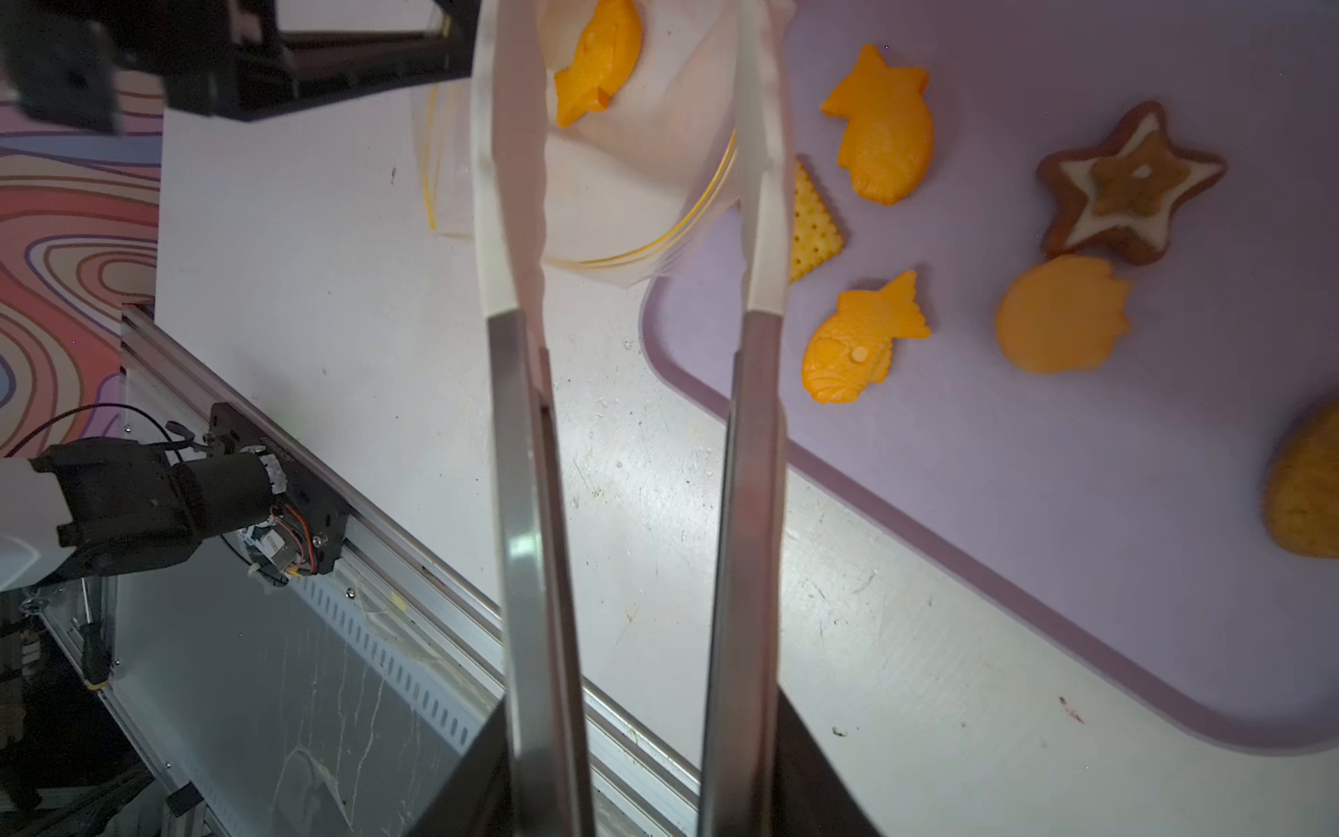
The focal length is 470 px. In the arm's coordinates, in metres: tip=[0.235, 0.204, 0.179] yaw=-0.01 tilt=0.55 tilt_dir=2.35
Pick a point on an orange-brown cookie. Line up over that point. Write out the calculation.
Orange-brown cookie: pixel (1123, 184)
Spot straight below the gripper: (779, 494)
Offset right in the picture ≈ 0.123 m
Offset up in the picture ≈ 0.126 m
Picture right, in the arm's axes = (cos(yaw), sin(yaw)) = (cos(-0.01), sin(-0.01)) = (1.000, -0.010)
Picture up, in the arm's axes = (-sin(yaw), cos(yaw)) = (0.010, 1.000)
Move = offset right × picture right + offset up × picture up = 0.123 × (1.000, -0.010) + 0.126 × (0.010, 1.000) = (0.124, 0.125) m
New position = tip + move = (0.235, 0.204) + (0.124, 0.125) = (0.359, 0.329) m
Distance to move = √(0.124² + 0.125²) = 0.176 m
Lined up before the move (within 0.02 m)? 0.176 ≥ 0.02, so no
